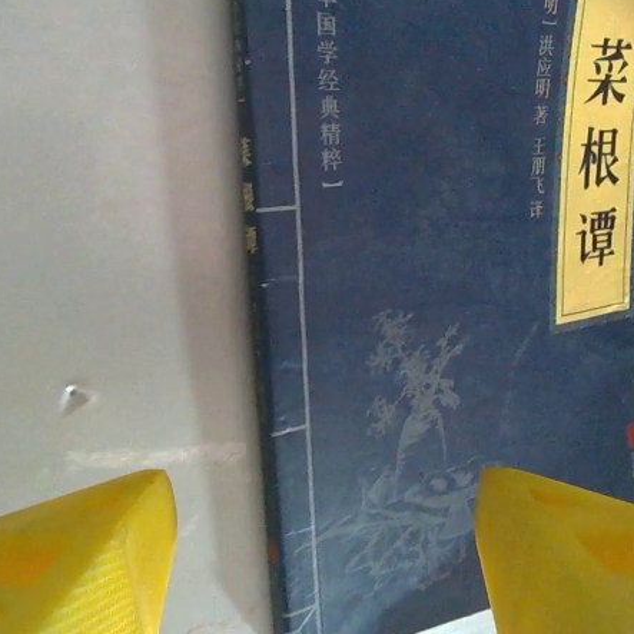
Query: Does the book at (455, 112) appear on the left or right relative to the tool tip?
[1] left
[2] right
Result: [2] right
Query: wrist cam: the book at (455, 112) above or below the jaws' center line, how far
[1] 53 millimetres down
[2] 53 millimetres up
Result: [2] 53 millimetres up
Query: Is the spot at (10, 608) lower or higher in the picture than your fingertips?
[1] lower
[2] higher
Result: [1] lower
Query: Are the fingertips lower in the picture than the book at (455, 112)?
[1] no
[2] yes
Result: [2] yes
